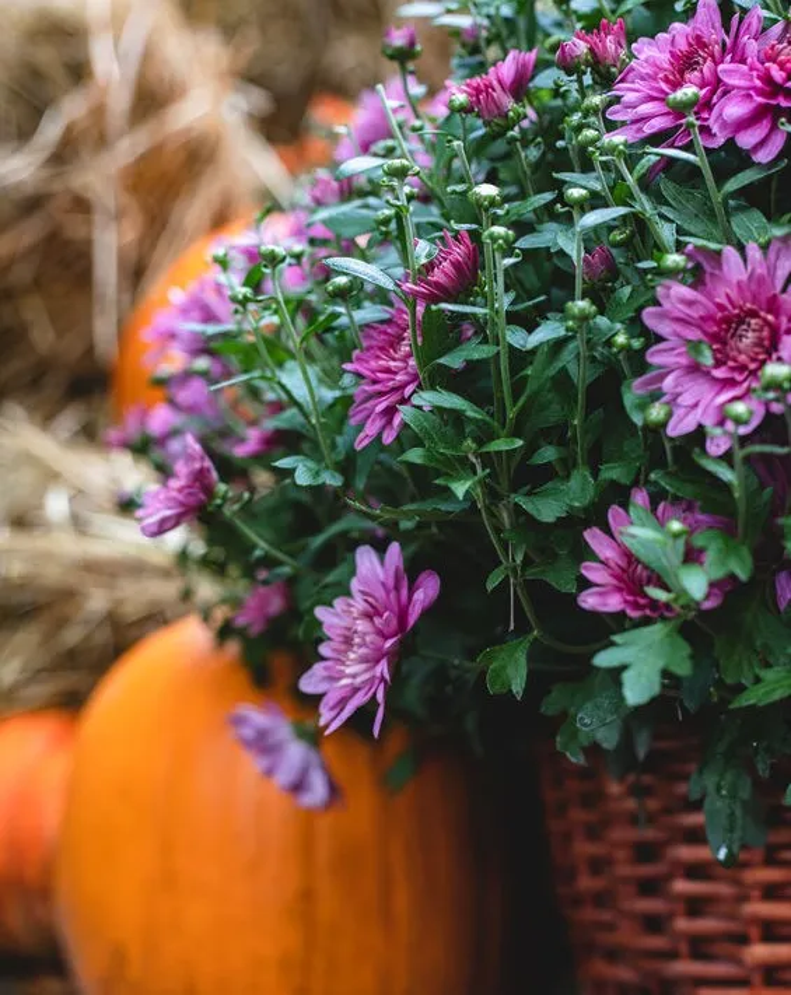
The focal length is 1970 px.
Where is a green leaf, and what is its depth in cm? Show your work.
Pixel: (647, 659)
Edge pixels: (595, 665), (686, 641)
Span in pixels = sqrt((686 - 595)**2 + (665 - 641)**2) = 94 px
Physical span ~ 2.4 cm
Depth = focal length * physical span / span in pixels = 1970 * 2.4 / 94 = 50.3 cm
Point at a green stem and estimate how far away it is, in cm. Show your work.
Pixel: (580, 344)
Edge pixels: (577, 207), (583, 468)
Span in pixels = sqrt((583 - 577)**2 + (468 - 207)**2) = 261 px
Physical span ~ 7.1 cm
Depth = focal length * physical span / span in pixels = 1970 * 7.1 / 261 = 53.6 cm
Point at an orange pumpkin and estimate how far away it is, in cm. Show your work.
Pixel: (144, 314)
Edge pixels: (114, 417), (251, 210)
Span in pixels = sqrt((251 - 114)**2 + (417 - 210)**2) = 248 px
Physical span ~ 15.5 cm
Depth = focal length * physical span / span in pixels = 1970 * 15.5 / 248 = 123.1 cm
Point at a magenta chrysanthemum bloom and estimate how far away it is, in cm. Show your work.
Pixel: (366, 636)
Edge pixels: (325, 731), (399, 546)
Span in pixels = sqrt((399 - 325)**2 + (731 - 546)**2) = 199 px
Physical span ~ 5.8 cm
Depth = focal length * physical span / span in pixels = 1970 * 5.8 / 199 = 57.4 cm
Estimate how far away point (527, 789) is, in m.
0.845
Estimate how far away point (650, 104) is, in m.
0.549
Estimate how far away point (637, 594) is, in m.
0.531
